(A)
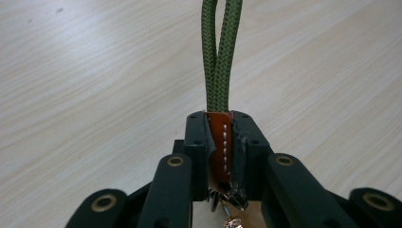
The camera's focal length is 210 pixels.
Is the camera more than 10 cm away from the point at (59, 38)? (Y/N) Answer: Y
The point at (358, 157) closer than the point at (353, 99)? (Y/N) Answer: Y
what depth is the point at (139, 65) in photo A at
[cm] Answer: Measured from the camera, the point at (139, 65) in photo A is 19.6 cm away.
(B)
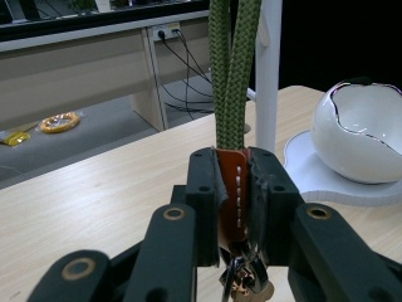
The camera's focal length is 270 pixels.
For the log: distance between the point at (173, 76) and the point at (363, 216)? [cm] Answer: The segment joining the point at (173, 76) and the point at (363, 216) has a length of 159.3 cm.
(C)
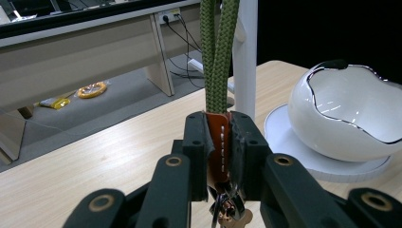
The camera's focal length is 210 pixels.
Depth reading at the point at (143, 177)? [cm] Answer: The depth of the point at (143, 177) is 30.2 cm.
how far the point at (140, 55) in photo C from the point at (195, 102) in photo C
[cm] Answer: The estimated distance from the point at (195, 102) in photo C to the point at (140, 55) in photo C is 124.7 cm.
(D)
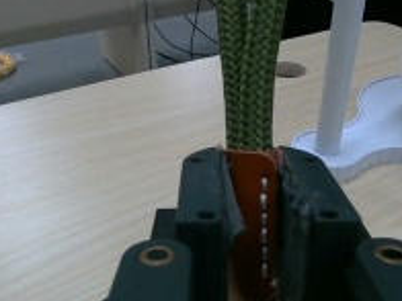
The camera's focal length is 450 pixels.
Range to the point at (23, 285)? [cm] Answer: In this image, the depth of the point at (23, 285) is roughly 27.2 cm.
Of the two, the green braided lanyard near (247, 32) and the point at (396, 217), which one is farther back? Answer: Of the green braided lanyard near (247, 32) and the point at (396, 217), the one sitting further away is the point at (396, 217).
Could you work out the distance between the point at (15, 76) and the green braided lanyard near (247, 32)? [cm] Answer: The 3D distance between the point at (15, 76) and the green braided lanyard near (247, 32) comes to 231.0 cm.
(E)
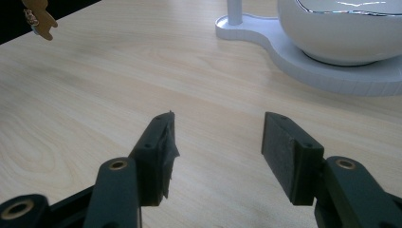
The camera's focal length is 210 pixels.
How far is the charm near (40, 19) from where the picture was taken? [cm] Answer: Along the camera's viewing axis, the charm near (40, 19) is 27.5 cm out.
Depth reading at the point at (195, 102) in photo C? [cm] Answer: The distance from the camera to the point at (195, 102) in photo C is 46.1 cm.
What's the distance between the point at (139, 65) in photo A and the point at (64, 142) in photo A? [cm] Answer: Between the point at (139, 65) in photo A and the point at (64, 142) in photo A, the distance is 9.2 cm.
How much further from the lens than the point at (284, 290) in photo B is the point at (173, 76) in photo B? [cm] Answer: Seen from the camera, the point at (173, 76) in photo B lies further off than the point at (284, 290) in photo B by about 151.0 cm.
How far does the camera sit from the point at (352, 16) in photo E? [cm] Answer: From the lens, the point at (352, 16) in photo E is about 14.2 cm away.
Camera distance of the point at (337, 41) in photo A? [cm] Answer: The distance from the camera to the point at (337, 41) in photo A is 21.4 cm.
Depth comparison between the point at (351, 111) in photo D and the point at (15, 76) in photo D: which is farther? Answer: Comparing how far the point at (351, 111) in photo D and the point at (15, 76) in photo D are from the camera, the farther is the point at (15, 76) in photo D.
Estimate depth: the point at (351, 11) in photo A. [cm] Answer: The point at (351, 11) in photo A lies at roughly 23.6 cm from the camera.
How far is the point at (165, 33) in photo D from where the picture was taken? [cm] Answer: Seen from the camera, the point at (165, 33) in photo D lies at a depth of 230.0 cm.
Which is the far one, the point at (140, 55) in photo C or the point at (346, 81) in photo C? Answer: Of the point at (140, 55) in photo C and the point at (346, 81) in photo C, the camera is farther from the point at (140, 55) in photo C.
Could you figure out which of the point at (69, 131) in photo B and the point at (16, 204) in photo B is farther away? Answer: Of the point at (69, 131) in photo B and the point at (16, 204) in photo B, the one sitting further away is the point at (69, 131) in photo B.
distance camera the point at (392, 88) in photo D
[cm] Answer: The distance between the camera and the point at (392, 88) in photo D comes out to 46.0 cm.
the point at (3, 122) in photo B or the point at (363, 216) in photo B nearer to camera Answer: Between the point at (3, 122) in photo B and the point at (363, 216) in photo B, the one that comes first in depth is the point at (363, 216) in photo B.
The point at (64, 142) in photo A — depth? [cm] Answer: The point at (64, 142) in photo A sits 15.9 cm from the camera.
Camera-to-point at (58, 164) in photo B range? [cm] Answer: The scene depth at the point at (58, 164) in photo B is 172.8 cm.
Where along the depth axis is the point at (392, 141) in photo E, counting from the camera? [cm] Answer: Along the camera's viewing axis, the point at (392, 141) in photo E is 14.7 cm out.
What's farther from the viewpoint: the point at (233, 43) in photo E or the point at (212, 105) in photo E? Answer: Of the point at (233, 43) in photo E and the point at (212, 105) in photo E, the more distant from the viewpoint is the point at (233, 43) in photo E.
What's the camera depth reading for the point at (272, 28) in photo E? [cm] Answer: The distance from the camera to the point at (272, 28) in photo E is 26.6 cm.
